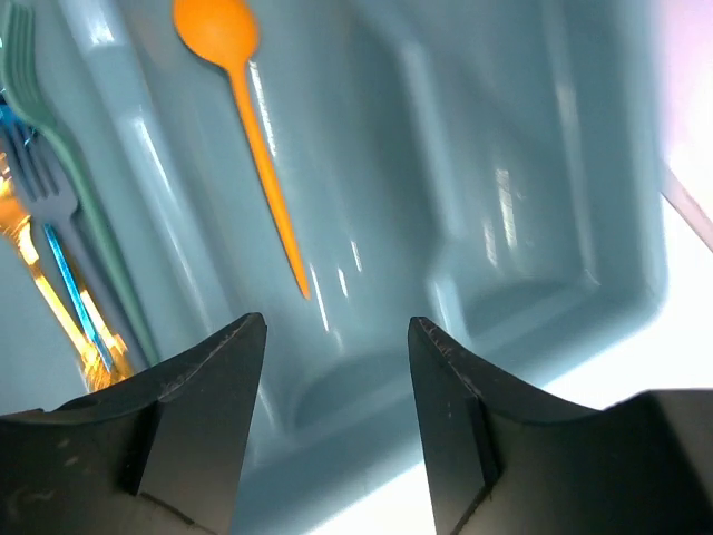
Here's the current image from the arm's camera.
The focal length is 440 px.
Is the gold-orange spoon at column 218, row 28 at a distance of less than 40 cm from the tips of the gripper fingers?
Yes.
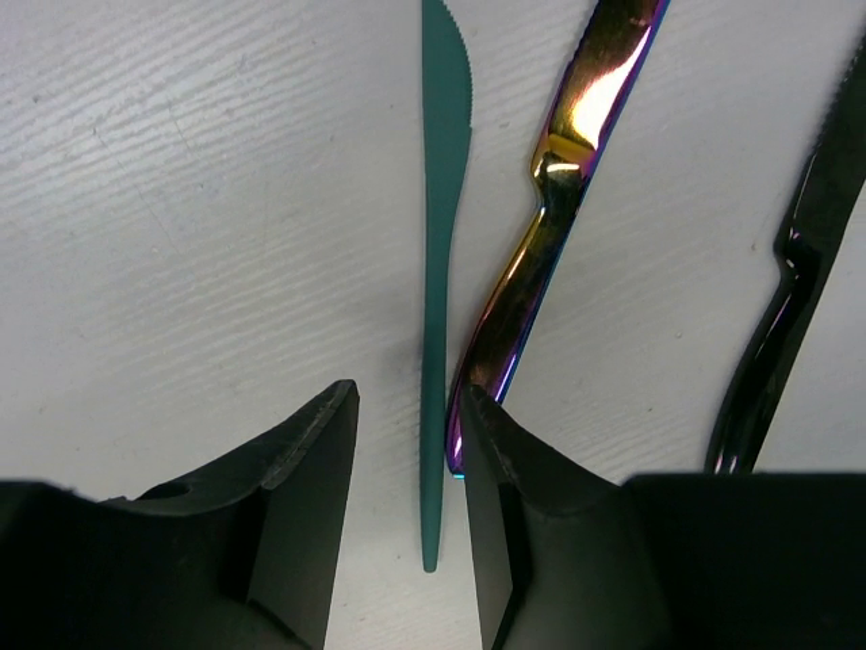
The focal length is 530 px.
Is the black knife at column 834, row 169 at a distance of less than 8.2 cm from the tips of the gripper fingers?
No.
